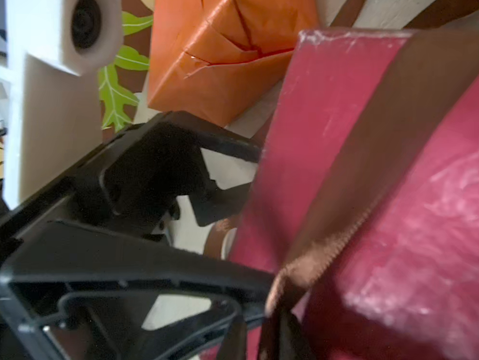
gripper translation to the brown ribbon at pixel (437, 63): Right by 40 mm; up by 71 mm; forward by 12 mm.
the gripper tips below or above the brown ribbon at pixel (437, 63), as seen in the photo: Below.
